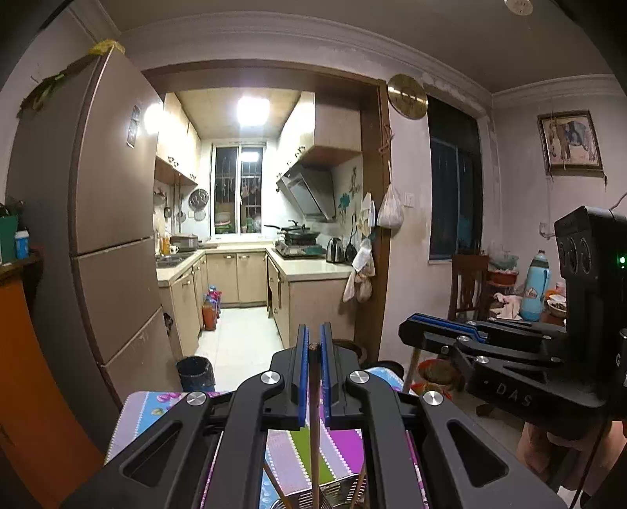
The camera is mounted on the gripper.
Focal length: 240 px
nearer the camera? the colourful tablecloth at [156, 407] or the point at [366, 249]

the colourful tablecloth at [156, 407]

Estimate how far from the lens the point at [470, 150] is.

163cm

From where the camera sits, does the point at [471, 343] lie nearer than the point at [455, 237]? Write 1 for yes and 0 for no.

1

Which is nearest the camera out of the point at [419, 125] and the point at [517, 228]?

the point at [419, 125]

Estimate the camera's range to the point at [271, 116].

227cm

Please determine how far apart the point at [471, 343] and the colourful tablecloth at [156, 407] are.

65cm

